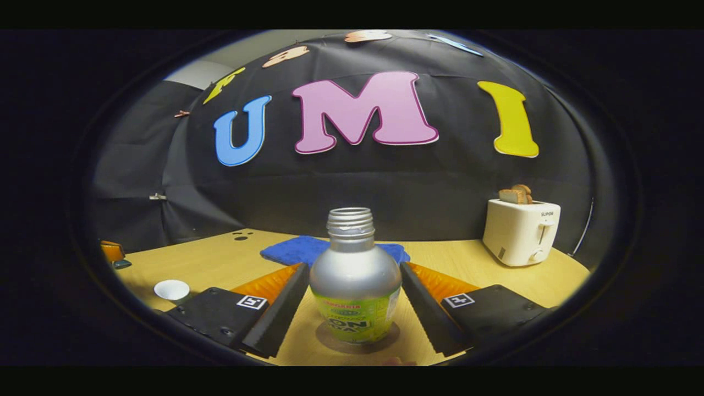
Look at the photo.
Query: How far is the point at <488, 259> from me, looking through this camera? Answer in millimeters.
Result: 285 millimeters
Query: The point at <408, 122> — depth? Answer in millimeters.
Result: 377 millimeters
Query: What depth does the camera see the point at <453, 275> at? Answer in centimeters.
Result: 25.9 centimeters
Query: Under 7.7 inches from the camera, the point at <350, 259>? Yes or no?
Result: yes
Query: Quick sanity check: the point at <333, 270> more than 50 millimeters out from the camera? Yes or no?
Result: yes
